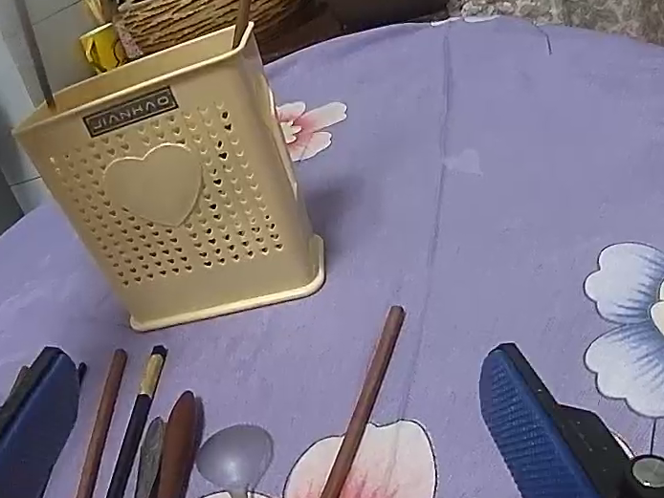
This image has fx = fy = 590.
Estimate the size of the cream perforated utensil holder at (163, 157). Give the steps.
True size ≈ 16.6 cm
Edge pixels: (129, 64), (210, 316)
Size in pixels = √((210 − 129)² + (316 − 64)²) = 265 px
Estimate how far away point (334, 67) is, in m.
0.660
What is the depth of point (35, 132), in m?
0.304
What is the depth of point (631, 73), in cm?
44.1
